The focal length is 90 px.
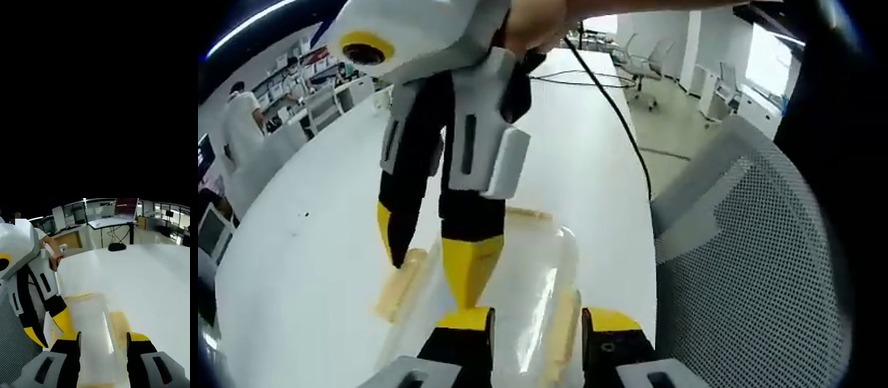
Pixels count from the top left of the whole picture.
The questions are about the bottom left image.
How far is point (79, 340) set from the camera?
0.294 ft

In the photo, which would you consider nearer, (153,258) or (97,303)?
(97,303)

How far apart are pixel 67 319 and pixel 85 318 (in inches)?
4.81

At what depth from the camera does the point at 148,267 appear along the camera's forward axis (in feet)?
1.017

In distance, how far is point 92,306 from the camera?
9.80 inches

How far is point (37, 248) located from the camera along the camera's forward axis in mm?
84

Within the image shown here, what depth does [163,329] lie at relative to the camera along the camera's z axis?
160 mm

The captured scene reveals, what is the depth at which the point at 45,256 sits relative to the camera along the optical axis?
0.321 ft

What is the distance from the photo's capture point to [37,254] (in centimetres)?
9.1

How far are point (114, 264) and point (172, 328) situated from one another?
0.313 metres

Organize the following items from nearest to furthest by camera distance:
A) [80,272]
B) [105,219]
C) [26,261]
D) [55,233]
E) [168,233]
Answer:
[26,261], [80,272], [105,219], [55,233], [168,233]

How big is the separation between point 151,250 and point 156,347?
47.6 centimetres

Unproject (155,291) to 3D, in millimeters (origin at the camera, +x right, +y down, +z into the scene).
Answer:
(182, -5, 234)

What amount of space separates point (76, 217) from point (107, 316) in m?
5.423

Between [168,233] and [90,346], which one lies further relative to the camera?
[168,233]

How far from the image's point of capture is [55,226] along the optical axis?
3203 millimetres

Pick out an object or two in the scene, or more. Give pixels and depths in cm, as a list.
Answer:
- white table (168, 286): 23.2 cm
- lid (90, 330): 20.7 cm

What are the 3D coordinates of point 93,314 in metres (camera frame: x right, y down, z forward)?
(-0.005, 0.055, 0.233)
